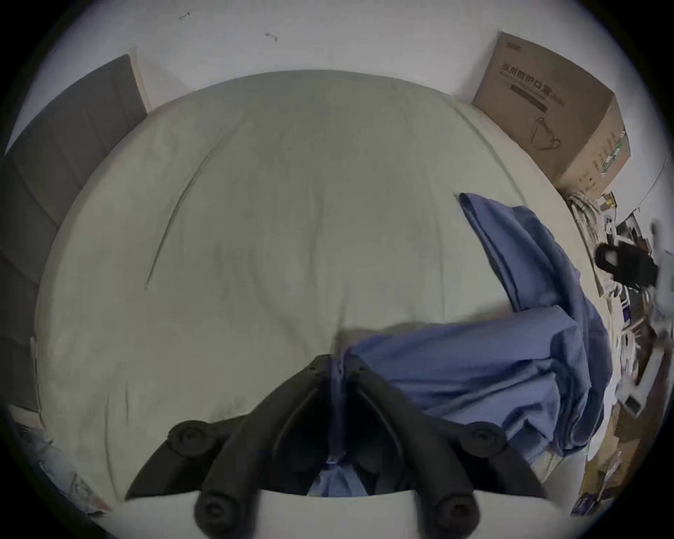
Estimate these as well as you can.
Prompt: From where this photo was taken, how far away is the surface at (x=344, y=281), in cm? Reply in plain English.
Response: The depth is 14.4 centimetres.

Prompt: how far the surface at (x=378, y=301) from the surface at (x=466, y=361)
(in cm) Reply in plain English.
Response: 8.7 centimetres

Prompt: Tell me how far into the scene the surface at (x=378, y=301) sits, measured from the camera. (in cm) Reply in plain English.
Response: About 13.9 centimetres.

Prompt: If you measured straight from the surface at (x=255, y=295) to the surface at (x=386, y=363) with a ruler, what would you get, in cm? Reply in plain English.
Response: Around 10.3 centimetres, point to point.

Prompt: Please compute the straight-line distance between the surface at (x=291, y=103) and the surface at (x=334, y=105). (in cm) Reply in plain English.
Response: It's about 8.1 centimetres.

